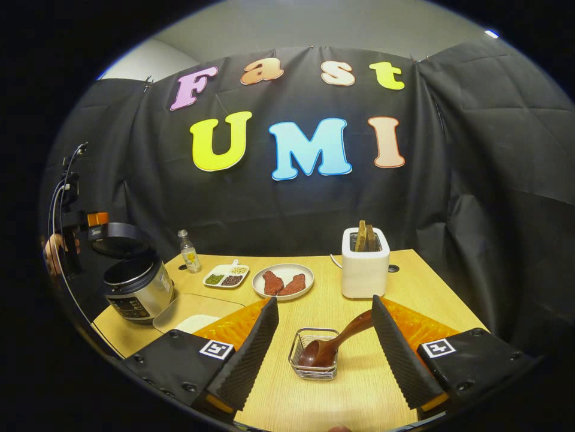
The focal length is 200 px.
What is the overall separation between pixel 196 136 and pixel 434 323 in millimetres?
1088

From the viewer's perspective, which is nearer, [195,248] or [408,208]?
[408,208]

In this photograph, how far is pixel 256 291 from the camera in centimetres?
53.8

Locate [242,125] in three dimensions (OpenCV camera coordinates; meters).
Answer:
(-0.242, -0.493, 0.835)

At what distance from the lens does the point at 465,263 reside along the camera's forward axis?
51.6cm

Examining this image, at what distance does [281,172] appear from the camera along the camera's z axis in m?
0.869

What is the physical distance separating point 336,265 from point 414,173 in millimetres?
601

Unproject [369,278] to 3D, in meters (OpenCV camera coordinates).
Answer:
(0.197, 0.176, 0.424)

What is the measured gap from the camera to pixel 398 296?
0.413 m

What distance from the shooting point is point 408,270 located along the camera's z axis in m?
0.516

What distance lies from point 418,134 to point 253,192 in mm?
874

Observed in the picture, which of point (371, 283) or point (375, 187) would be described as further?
point (375, 187)

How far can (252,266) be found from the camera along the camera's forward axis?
748mm

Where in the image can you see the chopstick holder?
(324, 374)

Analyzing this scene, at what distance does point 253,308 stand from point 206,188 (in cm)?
90.9

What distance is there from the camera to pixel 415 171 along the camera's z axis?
73.5cm

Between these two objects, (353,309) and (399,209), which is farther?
(399,209)

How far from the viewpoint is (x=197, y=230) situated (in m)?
0.956
